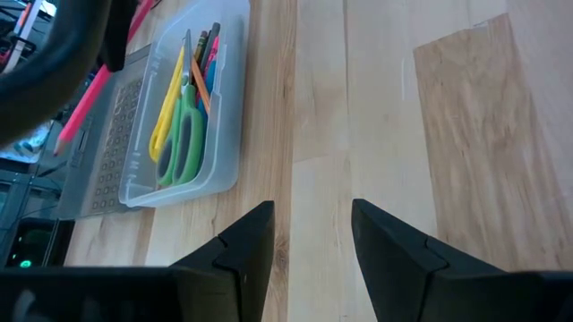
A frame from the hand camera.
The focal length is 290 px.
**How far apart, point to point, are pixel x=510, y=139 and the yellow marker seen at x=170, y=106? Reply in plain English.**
Approximately 29.0 centimeters.

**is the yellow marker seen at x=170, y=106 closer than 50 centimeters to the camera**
Yes

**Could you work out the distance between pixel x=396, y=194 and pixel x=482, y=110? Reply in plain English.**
Around 5.8 centimeters.

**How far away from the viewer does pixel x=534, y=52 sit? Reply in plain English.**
Roughly 13.4 centimeters from the viewpoint.

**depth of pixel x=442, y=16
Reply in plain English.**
16.7 centimeters or so.

